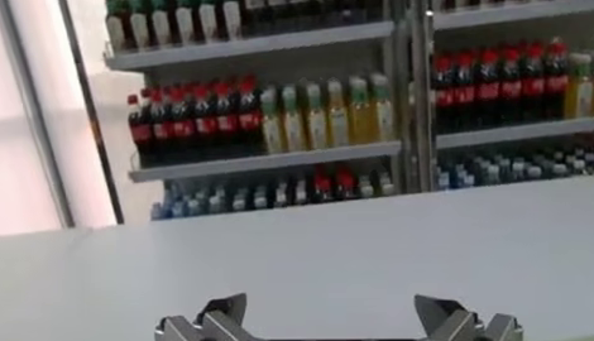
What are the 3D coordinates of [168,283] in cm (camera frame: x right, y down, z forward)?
(-14.8, 13.1, 47.7)

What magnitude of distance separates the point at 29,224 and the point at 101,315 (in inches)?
81.60

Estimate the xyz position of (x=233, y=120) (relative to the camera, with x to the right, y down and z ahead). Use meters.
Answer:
(-0.202, -0.156, 1.347)

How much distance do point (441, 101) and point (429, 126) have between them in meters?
0.147

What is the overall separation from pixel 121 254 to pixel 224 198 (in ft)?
2.855

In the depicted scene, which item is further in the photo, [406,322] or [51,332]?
[51,332]

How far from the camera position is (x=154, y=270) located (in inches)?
20.03

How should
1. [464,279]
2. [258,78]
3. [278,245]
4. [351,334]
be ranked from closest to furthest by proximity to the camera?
[351,334] → [464,279] → [278,245] → [258,78]

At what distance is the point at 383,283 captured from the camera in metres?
0.420

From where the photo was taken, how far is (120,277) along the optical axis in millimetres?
505

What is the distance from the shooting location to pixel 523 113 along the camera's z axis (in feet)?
4.370

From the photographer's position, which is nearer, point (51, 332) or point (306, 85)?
point (51, 332)

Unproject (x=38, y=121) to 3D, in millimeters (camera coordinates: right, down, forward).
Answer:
(-1200, -223, 1973)

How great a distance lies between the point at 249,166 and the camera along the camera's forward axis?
4.461 feet

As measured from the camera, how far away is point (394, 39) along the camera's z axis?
1274mm

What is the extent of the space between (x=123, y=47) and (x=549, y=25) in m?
1.496

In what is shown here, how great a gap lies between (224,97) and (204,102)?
2.61 inches

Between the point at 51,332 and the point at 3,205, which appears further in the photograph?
the point at 3,205

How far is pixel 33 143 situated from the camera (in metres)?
2.012

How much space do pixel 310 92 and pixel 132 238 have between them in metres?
0.841

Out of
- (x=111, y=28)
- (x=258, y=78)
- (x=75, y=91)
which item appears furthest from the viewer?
(x=75, y=91)

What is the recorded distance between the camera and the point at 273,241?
0.550m

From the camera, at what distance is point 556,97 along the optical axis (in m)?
1.314
